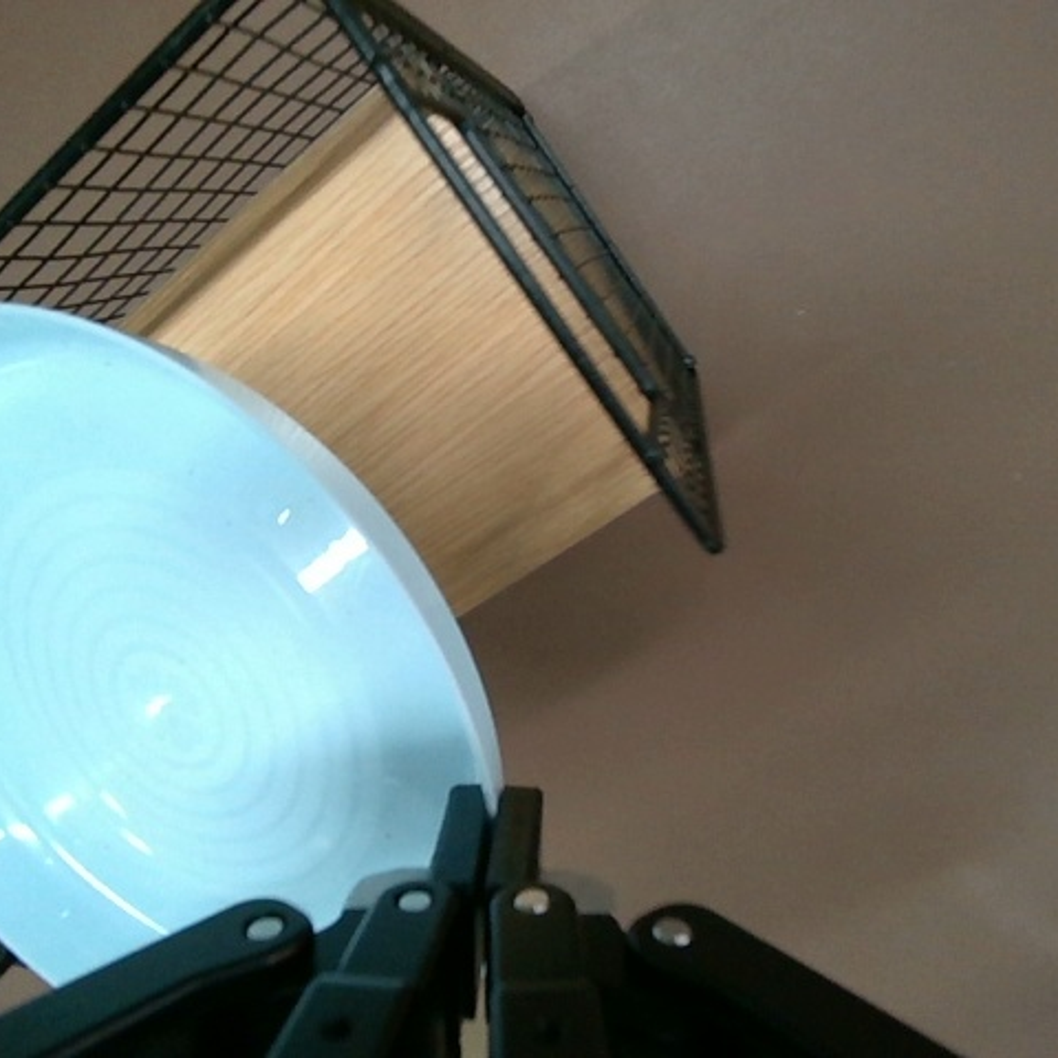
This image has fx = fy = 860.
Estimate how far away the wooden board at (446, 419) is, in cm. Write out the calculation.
Real span ≈ 15.1 cm
Endpoints: (250, 207), (563, 547)
Span in pixels = √((563 − 250)² + (547 − 207)²) = 462 px
Depth = focal length × real span / span in pixels = 860 × 15.1 / 462 = 28.1 cm
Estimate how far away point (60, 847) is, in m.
0.22
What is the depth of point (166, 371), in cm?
15.0
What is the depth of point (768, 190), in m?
0.40
